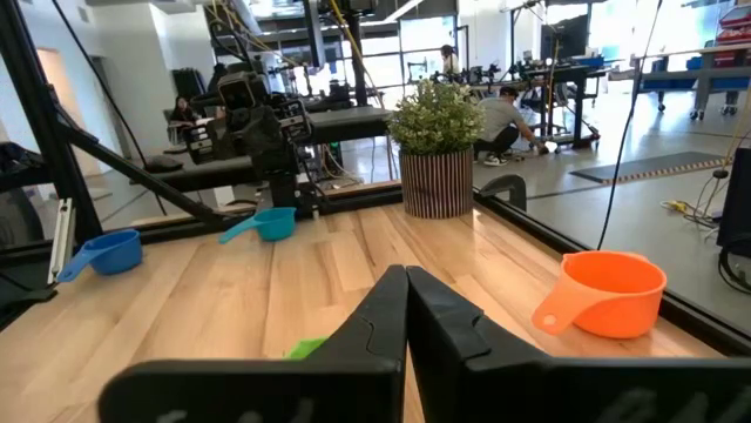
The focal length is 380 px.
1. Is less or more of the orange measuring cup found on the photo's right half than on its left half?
more
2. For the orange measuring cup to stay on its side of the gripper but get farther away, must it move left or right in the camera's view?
right
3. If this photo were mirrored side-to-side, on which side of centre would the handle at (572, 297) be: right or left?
left
